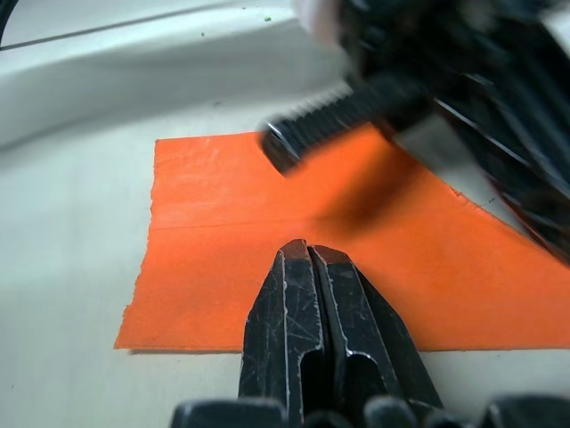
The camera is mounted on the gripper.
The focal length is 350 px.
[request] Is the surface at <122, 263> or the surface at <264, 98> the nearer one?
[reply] surface at <122, 263>
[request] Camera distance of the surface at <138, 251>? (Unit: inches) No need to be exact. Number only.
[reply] 5
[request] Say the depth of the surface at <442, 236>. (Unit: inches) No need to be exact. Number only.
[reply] 4
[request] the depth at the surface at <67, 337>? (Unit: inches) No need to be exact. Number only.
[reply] 4
